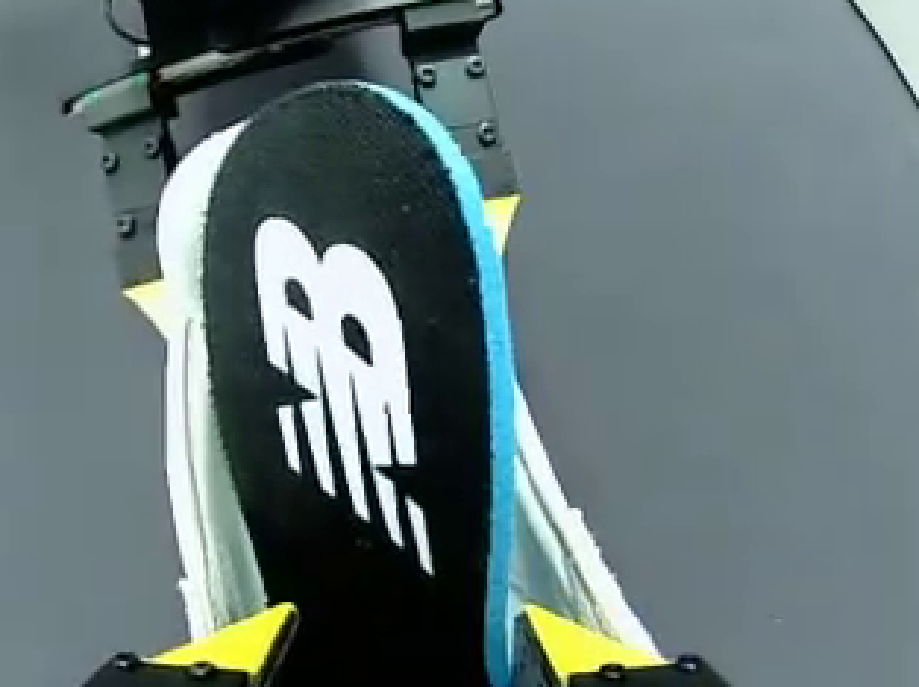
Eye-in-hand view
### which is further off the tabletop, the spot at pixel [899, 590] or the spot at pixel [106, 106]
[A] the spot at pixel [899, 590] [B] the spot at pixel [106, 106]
B

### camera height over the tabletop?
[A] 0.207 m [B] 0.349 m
A

